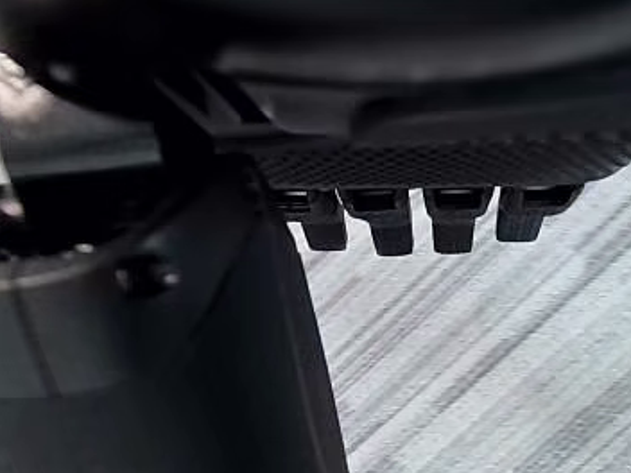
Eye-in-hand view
### What's the 3D distance the surface at x=612, y=294 to the surface at x=309, y=219?
54.3 cm.

### How far is the surface at x=551, y=278 beyond the surface at x=309, y=219 as seen from the camera?
47.5 cm.

### What depth does the camera see the surface at x=400, y=189 at?
8.7 cm.

### Looking from the camera, how much further away is the surface at x=612, y=294 than the surface at x=24, y=226?
47.8 cm.

